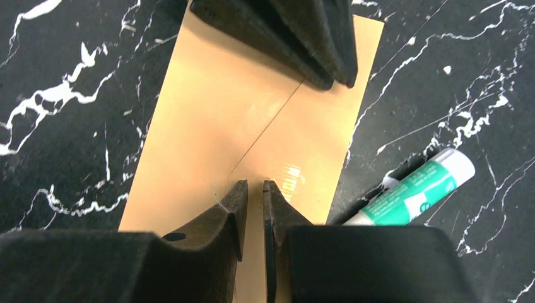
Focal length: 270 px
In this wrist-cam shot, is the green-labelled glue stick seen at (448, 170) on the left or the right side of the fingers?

right

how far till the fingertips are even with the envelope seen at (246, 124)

~1 in

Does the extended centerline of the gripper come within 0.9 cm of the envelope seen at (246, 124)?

no

